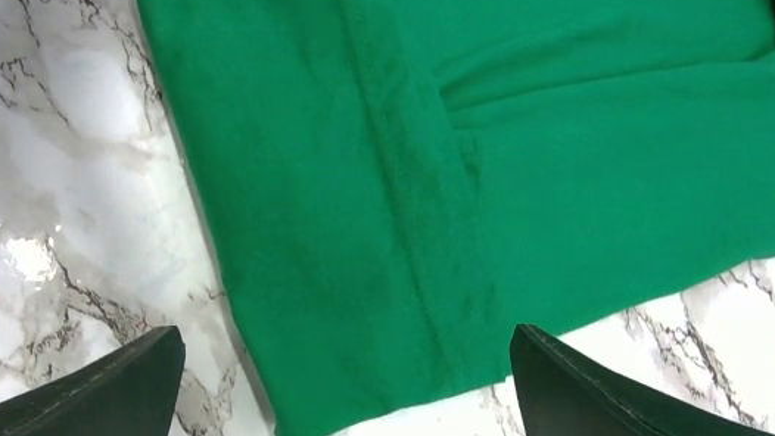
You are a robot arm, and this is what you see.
How much farther forward along the tool axis is the green cloth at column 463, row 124 than the fingertips?
Answer: 10.5 cm
Before grasping the green cloth, should you move the gripper right? Reply YES or NO.
Answer: YES
